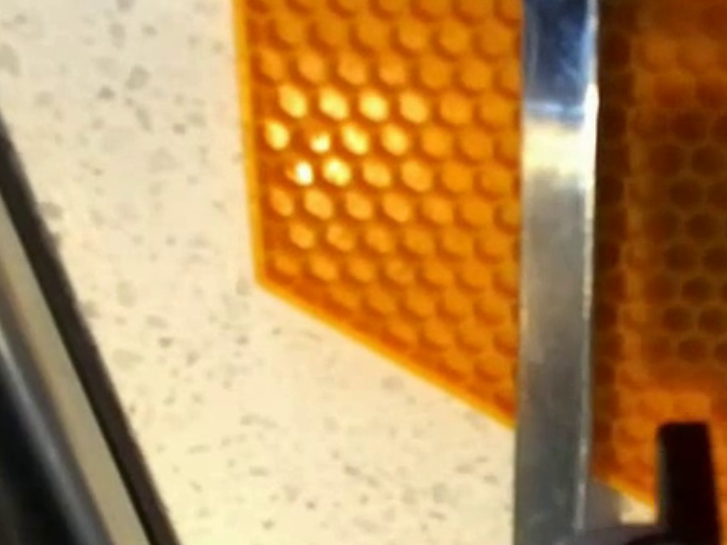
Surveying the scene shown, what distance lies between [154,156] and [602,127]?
0.232 feet

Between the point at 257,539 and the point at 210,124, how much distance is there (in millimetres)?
74

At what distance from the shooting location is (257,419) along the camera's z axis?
211 millimetres

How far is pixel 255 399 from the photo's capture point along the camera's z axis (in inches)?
8.23

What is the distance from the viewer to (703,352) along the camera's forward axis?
0.182 metres

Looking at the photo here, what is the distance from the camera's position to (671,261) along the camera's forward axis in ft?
0.583

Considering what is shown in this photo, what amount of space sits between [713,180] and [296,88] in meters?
0.062

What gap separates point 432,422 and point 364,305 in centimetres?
2.6

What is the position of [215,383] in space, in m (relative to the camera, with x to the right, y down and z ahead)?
(-0.024, 0.019, 0.210)

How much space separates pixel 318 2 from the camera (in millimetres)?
177

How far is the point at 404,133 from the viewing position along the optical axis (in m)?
0.181

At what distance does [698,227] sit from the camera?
0.175 meters

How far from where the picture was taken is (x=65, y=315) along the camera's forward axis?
209mm

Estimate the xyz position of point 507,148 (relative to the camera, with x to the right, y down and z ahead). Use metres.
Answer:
(0.021, -0.019, 0.180)

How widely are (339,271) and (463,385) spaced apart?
0.026 m

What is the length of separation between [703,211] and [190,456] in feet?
0.324

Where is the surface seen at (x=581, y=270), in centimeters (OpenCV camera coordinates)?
(3.1, -0.1, 17.1)

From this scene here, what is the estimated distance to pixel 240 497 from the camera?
217mm
